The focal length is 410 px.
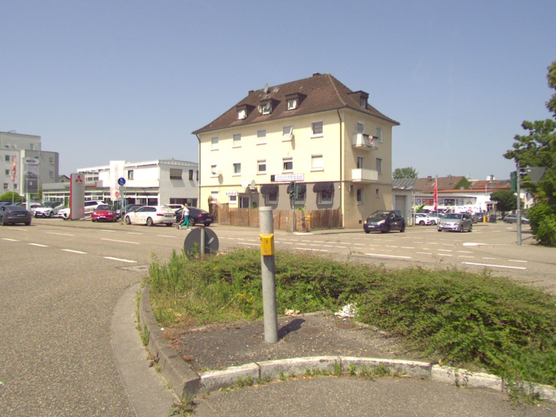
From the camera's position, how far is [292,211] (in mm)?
30657

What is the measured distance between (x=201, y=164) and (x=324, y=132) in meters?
16.3

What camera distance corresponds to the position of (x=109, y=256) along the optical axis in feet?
39.3

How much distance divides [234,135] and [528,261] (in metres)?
31.9

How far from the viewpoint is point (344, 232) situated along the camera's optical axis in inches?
1276

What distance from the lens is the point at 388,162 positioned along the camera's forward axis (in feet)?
130

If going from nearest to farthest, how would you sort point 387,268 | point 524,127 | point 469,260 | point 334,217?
point 387,268
point 469,260
point 334,217
point 524,127

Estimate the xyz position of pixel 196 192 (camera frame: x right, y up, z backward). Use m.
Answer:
(-11.00, 2.15, -54.23)

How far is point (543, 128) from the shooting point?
3740cm

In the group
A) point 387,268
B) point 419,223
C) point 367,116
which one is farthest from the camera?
point 419,223

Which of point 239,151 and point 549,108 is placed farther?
point 239,151

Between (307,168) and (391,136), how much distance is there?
33.5 feet

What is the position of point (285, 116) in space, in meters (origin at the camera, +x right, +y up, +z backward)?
(0.73, 8.21, -37.10)

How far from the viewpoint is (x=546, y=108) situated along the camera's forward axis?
1646cm

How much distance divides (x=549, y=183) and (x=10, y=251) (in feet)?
97.2

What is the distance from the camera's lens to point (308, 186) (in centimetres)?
3557

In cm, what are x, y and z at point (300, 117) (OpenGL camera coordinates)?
(192, 776, -3539)

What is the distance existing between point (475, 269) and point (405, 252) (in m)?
4.67

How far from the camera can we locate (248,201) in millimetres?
38561

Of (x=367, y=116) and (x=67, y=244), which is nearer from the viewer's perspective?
(x=67, y=244)

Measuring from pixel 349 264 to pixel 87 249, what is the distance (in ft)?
29.0

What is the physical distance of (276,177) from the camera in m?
37.7

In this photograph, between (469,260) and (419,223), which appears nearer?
(469,260)
